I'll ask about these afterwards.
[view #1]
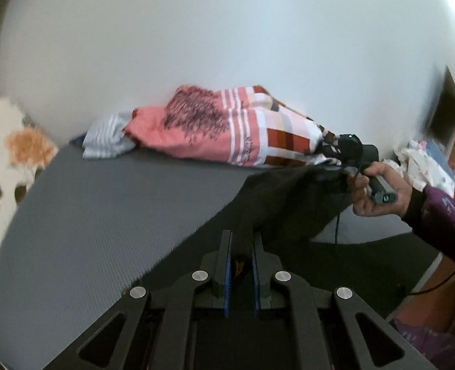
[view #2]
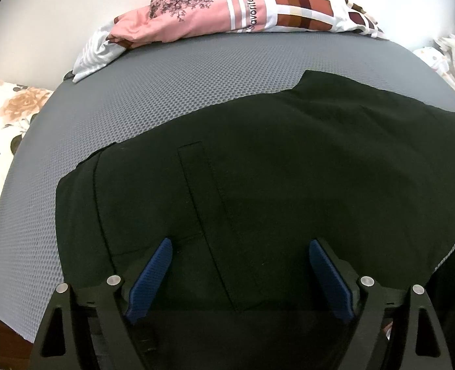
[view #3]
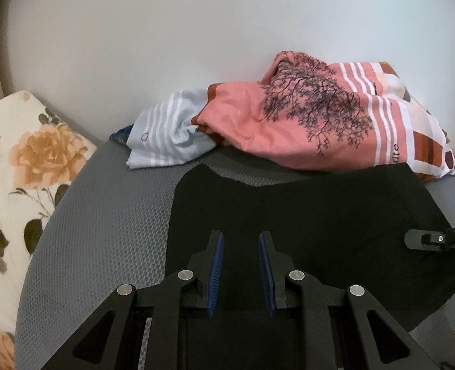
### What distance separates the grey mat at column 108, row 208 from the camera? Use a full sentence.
Along the camera's viewing axis, the grey mat at column 108, row 208 is 0.24 meters out.

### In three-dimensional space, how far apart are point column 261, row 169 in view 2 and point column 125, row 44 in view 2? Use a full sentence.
The Euclidean distance from point column 261, row 169 in view 2 to point column 125, row 44 in view 2 measures 0.45 meters.

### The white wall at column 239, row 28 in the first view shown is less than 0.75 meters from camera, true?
yes

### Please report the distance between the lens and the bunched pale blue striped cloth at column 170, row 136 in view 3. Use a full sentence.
The distance from the camera to the bunched pale blue striped cloth at column 170, row 136 in view 3 comes out to 0.27 meters.

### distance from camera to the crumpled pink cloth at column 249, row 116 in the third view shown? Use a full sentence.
Measured from the camera, the crumpled pink cloth at column 249, row 116 in the third view shown is 0.28 meters away.

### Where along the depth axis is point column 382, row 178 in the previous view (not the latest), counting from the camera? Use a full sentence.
The range from the camera to point column 382, row 178 in the previous view (not the latest) is 0.12 meters.

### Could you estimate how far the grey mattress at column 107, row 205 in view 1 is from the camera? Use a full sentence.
From where the picture was taken, the grey mattress at column 107, row 205 in view 1 is about 0.31 meters away.

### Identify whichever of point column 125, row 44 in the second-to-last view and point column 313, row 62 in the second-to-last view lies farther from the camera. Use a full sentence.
Out of point column 125, row 44 in the second-to-last view and point column 313, row 62 in the second-to-last view, the one further from the camera is point column 125, row 44 in the second-to-last view.

